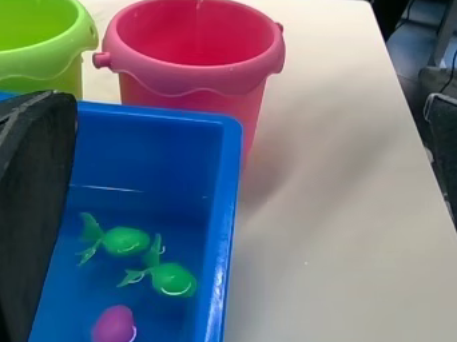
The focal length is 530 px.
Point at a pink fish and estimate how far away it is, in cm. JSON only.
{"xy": [112, 334], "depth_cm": 23.2}
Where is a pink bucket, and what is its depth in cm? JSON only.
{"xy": [211, 67], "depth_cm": 30.0}
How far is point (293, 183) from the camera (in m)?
0.369
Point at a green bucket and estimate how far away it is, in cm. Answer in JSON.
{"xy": [30, 24], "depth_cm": 37.9}
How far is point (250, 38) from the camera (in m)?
0.368
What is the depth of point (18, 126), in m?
0.072
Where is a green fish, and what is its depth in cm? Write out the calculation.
Position in the image: (122, 241)
Opposite edges: (82, 239), (148, 245)
Size in pixels = √((148 − 82)² + (245 − 239)²) = 66 px
True size ≈ 3.8 cm
Distance = focal length × true size / size in pixels = 530 × 3.8 / 66 = 30.5 cm
